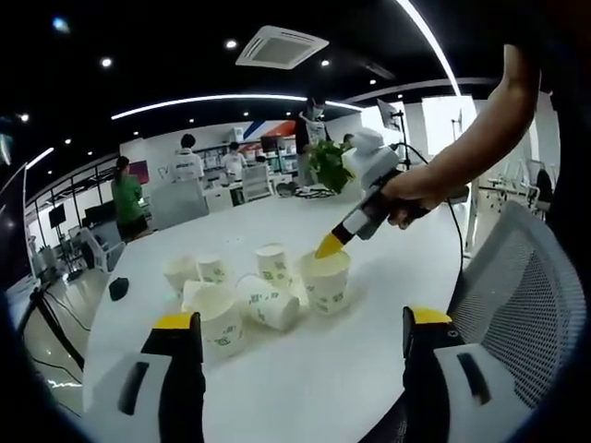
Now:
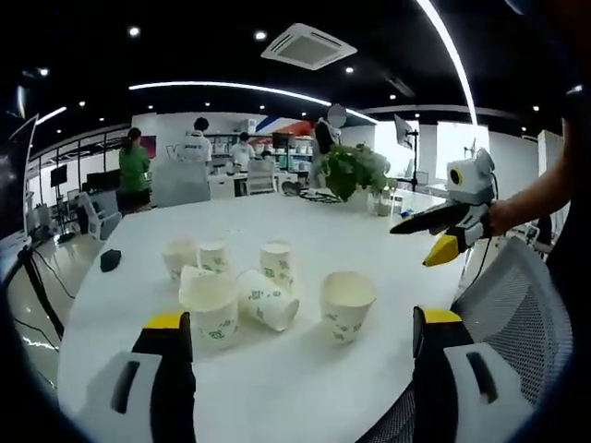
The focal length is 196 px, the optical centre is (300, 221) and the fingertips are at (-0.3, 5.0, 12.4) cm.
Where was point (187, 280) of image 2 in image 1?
[189, 294]
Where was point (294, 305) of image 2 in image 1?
[293, 304]
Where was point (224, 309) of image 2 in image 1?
[225, 315]
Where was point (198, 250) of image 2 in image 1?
[197, 265]
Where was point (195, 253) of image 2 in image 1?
[195, 268]
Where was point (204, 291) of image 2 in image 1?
[205, 301]
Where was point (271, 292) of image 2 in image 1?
[268, 294]
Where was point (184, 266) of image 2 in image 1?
[185, 281]
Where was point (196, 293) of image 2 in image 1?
[198, 305]
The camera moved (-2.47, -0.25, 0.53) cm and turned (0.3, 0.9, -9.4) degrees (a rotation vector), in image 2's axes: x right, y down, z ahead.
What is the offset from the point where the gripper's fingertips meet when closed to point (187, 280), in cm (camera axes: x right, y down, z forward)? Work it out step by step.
In image 1: (189, 294)
Lens distortion: too large to triangulate
Depth ≈ 24.3 cm
Right of the camera ≈ -16.6 cm
Down from the camera ≈ 8.8 cm
Offset = (right, down, depth) − fingertips = (-16.6, 8.8, 24.3) − (-0.3, 5.0, 12.4) = (-16.3, 3.8, 11.9) cm
Is that point where the fingertips would close? no
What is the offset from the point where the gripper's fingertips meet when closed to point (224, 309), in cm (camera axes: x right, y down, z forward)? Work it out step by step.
In image 1: (225, 315)
Lens distortion: too large to triangulate
Depth ≈ 18.5 cm
Right of the camera ≈ -8.2 cm
Down from the camera ≈ 9.6 cm
Offset = (right, down, depth) − fingertips = (-8.2, 9.6, 18.5) − (-0.3, 5.0, 12.4) = (-7.9, 4.6, 6.1) cm
Is that point where the fingertips would close? no
